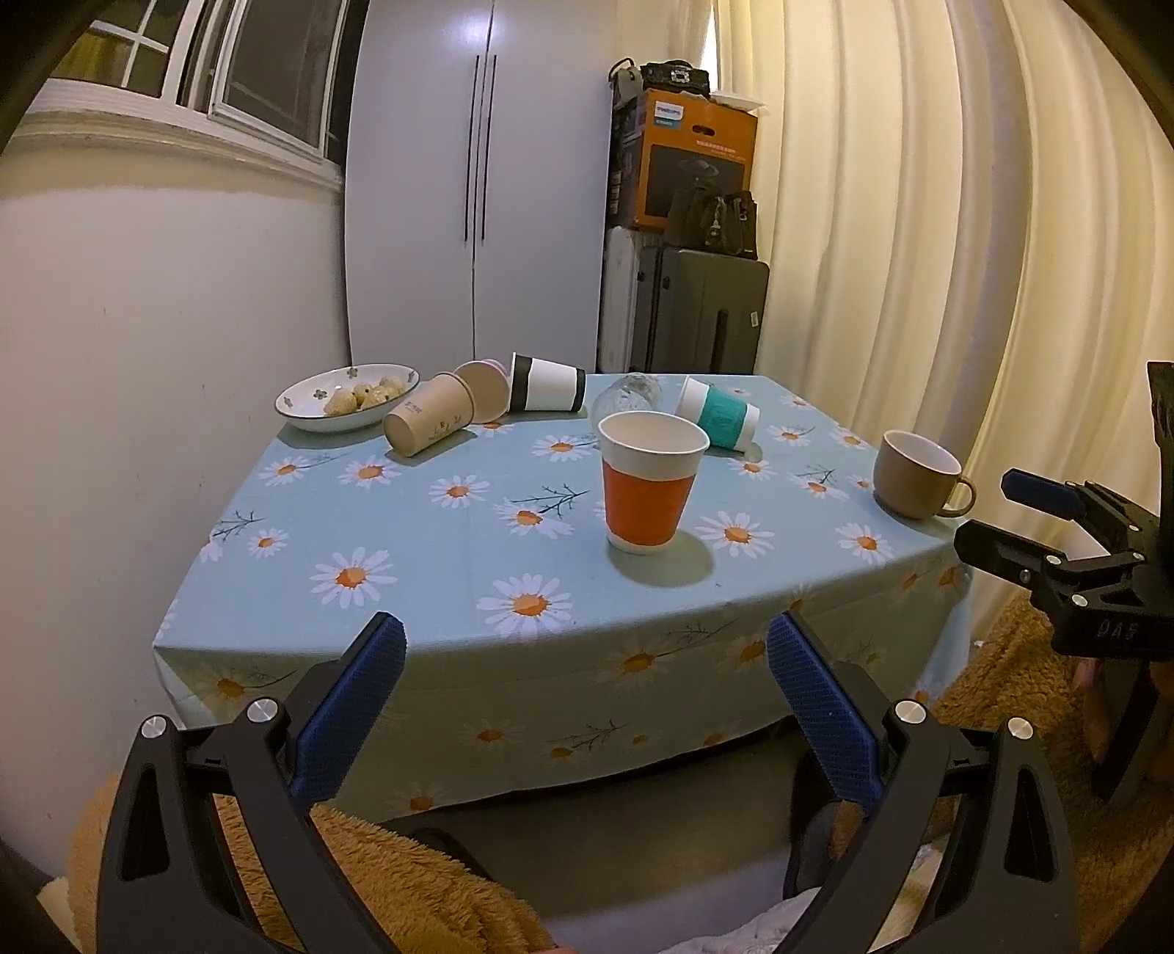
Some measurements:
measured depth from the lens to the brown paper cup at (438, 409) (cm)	44.3
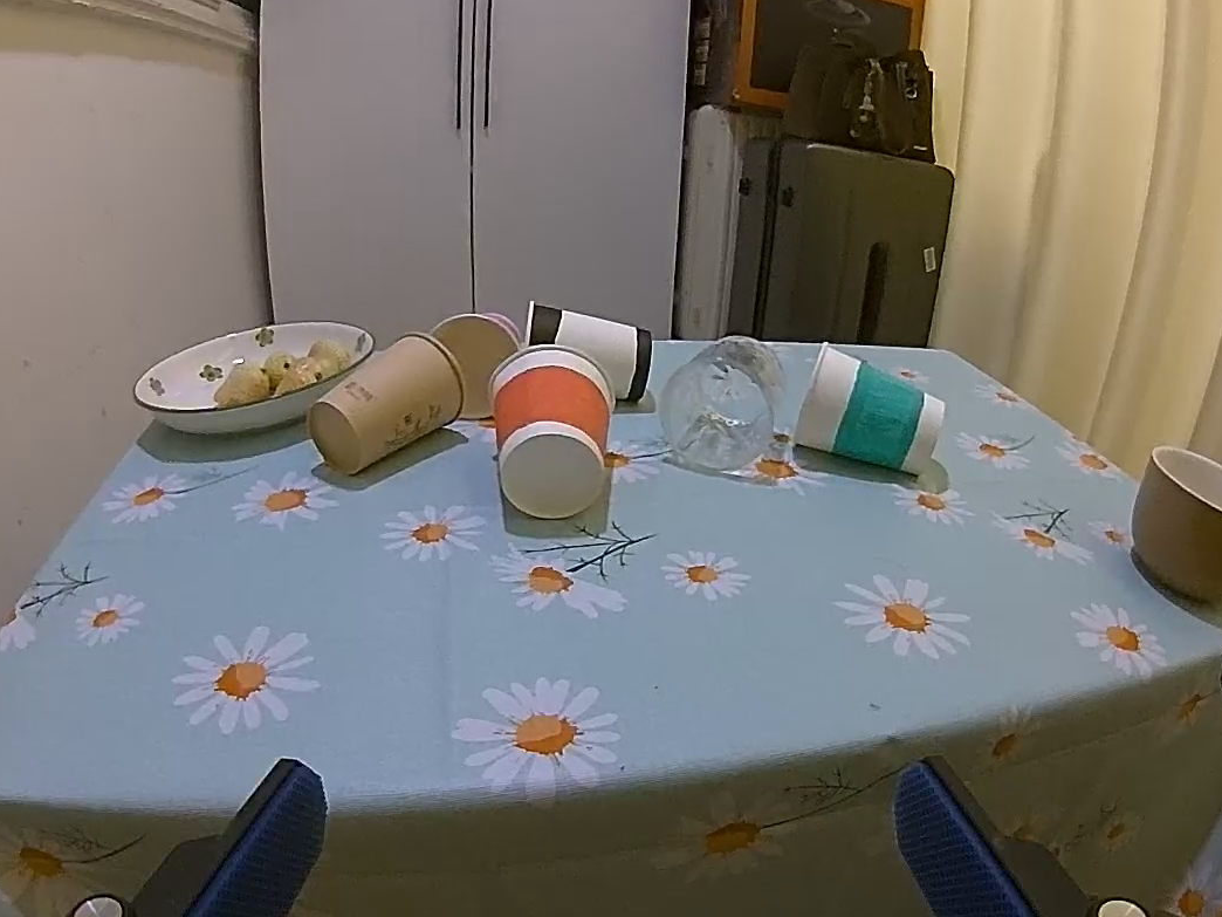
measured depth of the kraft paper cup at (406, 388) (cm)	42.1
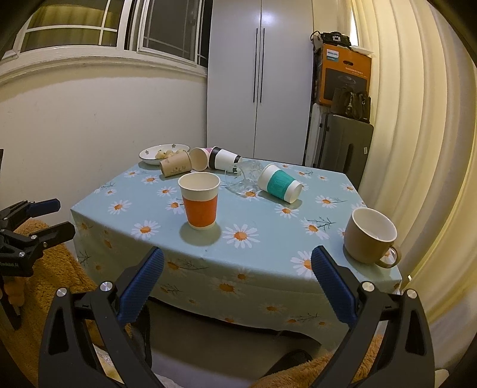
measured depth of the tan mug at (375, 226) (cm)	27.8
